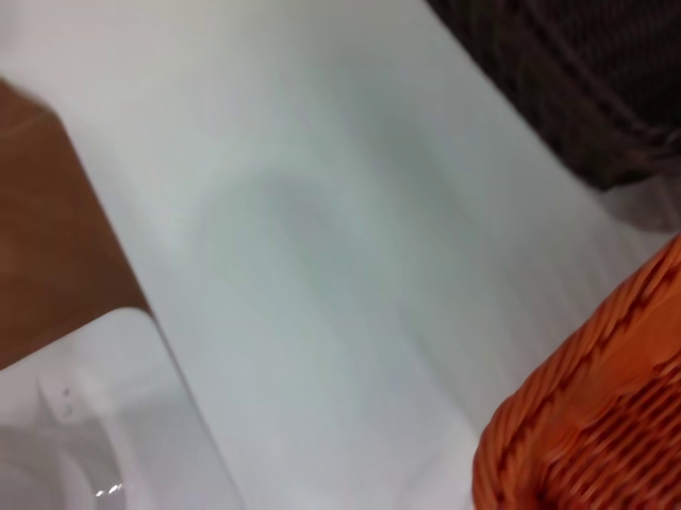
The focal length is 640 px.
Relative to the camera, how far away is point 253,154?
13.81 inches

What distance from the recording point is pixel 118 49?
1.219 ft

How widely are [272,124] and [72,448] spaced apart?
193 millimetres

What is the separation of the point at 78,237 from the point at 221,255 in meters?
0.076

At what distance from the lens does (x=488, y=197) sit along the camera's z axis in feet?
1.118

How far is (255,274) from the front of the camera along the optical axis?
33.2 cm

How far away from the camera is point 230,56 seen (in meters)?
0.368

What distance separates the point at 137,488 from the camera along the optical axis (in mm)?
305

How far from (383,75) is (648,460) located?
23.6 centimetres

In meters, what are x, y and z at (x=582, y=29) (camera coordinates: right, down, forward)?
(0.132, -0.128, 0.366)

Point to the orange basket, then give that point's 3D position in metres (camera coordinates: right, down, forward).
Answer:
[596,426], at (0.114, 0.078, 0.299)

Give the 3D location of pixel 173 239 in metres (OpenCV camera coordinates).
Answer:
(-0.091, -0.009, 0.339)

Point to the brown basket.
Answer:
(580, 74)

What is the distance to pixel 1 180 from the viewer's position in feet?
1.148

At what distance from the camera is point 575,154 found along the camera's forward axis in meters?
0.323

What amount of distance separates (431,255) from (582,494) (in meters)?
0.131
